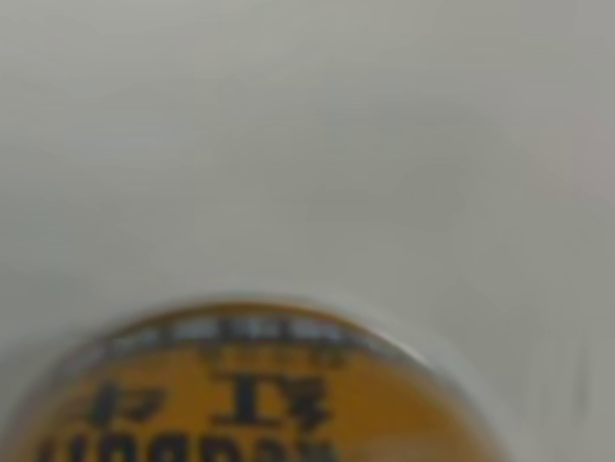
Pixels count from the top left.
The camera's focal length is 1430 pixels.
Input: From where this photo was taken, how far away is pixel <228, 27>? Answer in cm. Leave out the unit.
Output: 16.1
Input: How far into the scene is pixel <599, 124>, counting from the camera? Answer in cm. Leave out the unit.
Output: 16.2
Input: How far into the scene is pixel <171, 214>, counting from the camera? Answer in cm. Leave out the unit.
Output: 16.6
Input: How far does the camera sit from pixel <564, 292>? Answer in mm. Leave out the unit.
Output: 166
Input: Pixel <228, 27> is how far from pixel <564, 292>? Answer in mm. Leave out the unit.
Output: 49
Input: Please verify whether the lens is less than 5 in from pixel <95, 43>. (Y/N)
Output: N
